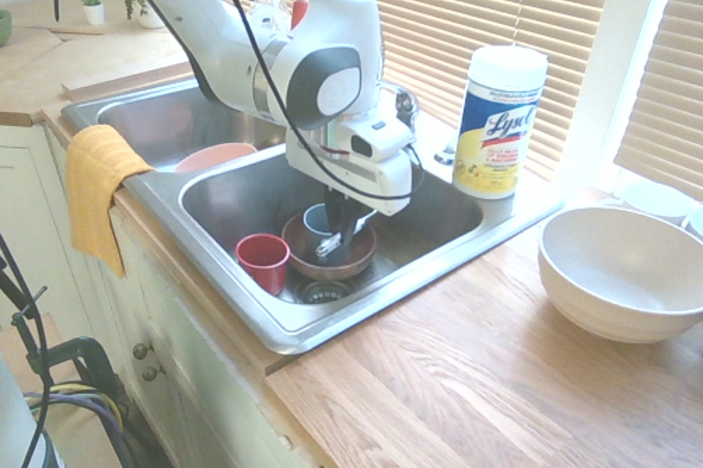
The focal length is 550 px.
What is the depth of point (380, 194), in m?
0.679
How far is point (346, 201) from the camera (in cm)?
74.7
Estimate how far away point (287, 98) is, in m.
0.547
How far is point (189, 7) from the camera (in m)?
0.536
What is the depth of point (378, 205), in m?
0.691
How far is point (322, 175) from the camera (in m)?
0.748
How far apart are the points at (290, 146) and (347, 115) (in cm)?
14.6
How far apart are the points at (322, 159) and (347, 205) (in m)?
0.071
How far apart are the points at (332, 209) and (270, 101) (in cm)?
25.1
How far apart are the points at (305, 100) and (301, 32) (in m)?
0.074
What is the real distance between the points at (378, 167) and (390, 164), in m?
0.016
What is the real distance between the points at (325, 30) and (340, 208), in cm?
26.5
